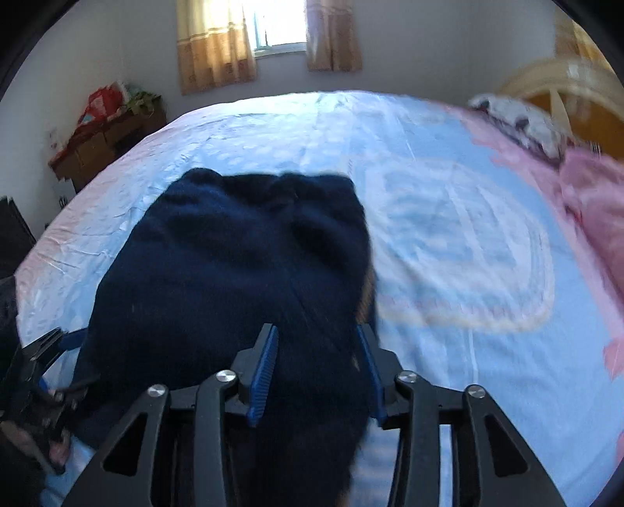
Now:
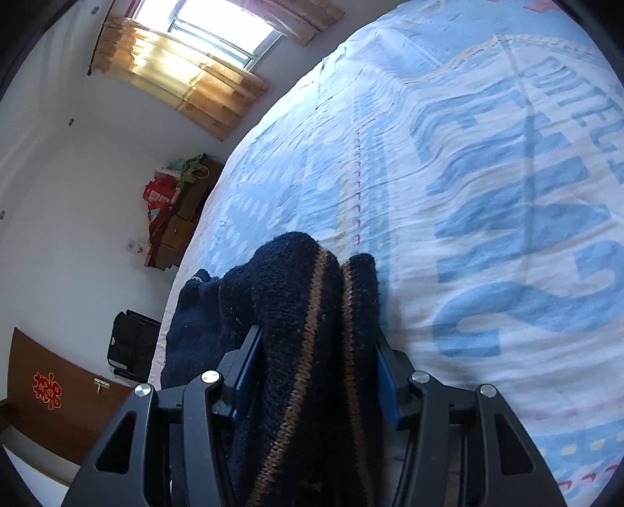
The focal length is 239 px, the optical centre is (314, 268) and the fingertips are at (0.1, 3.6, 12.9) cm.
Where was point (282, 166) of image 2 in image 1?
[275, 147]
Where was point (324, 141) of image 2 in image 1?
[323, 152]
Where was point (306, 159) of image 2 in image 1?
[304, 154]
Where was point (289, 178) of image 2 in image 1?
[287, 157]
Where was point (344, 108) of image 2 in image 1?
[342, 142]
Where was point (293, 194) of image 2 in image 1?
[293, 167]
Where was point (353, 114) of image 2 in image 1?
[349, 149]
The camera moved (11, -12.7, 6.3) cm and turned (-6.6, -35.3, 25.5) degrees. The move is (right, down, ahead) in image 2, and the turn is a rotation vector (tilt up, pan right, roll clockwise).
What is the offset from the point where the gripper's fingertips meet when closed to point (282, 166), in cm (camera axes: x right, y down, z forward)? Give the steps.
In image 1: (275, 147)
Lens distortion: too large to triangulate
Depth by eye ≈ 29.9 cm
Right of the camera ≈ -4.4 cm
Down from the camera ≈ -13.7 cm
From the fingertips = (right, down, depth) − fingertips = (-4.4, -13.7, 29.9) − (0.1, 3.6, 12.9) = (-4.5, -17.3, 17.0) cm
Between the fingers? no
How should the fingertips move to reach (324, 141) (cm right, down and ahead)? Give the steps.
In image 1: (323, 152)
Lens distortion: too large to triangulate
Depth by eye ≈ 22.6 cm
Right of the camera ≈ 1.0 cm
Down from the camera ≈ -13.3 cm
From the fingertips = (right, down, depth) − fingertips = (1.0, -13.3, 22.6) − (0.1, 3.6, 12.9) = (0.9, -16.9, 9.7) cm
Between the fingers? no
